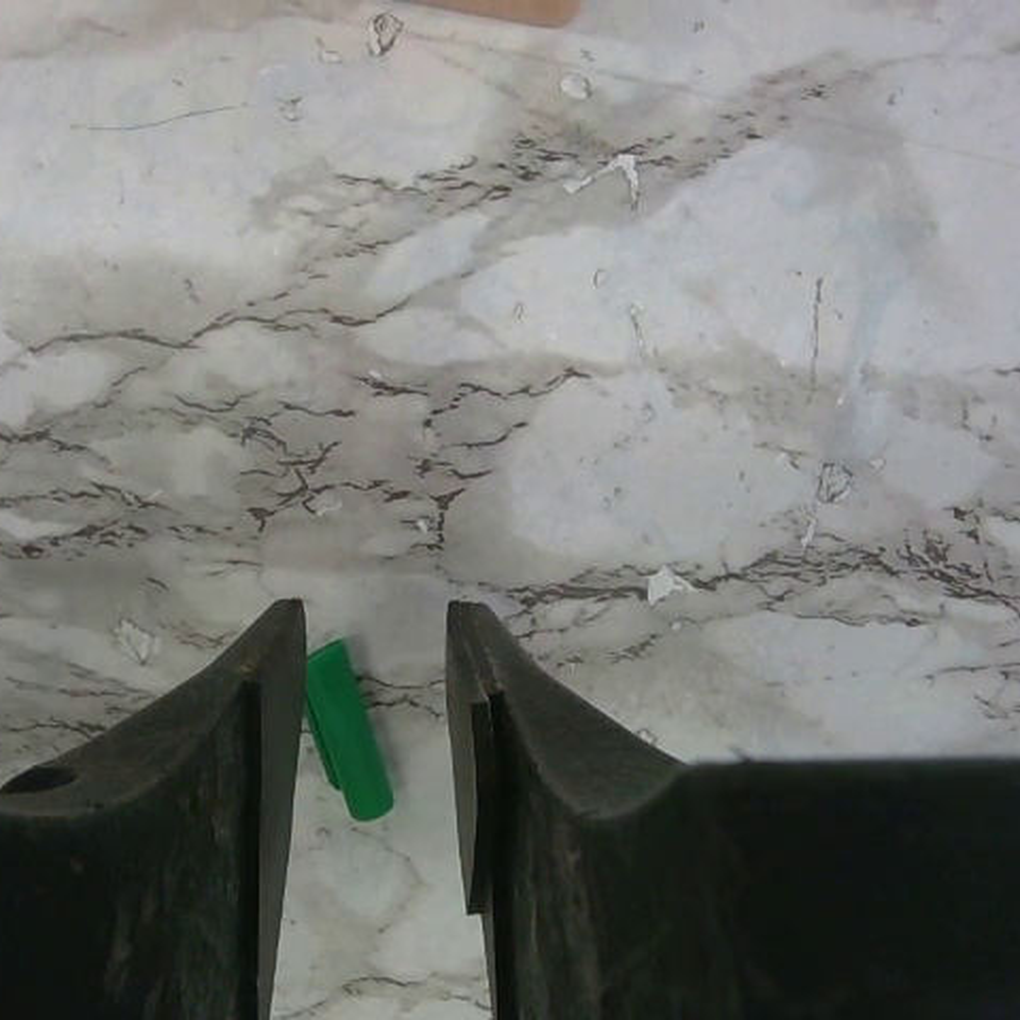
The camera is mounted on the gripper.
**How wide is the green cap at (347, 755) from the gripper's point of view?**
13mm

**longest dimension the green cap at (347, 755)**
42mm

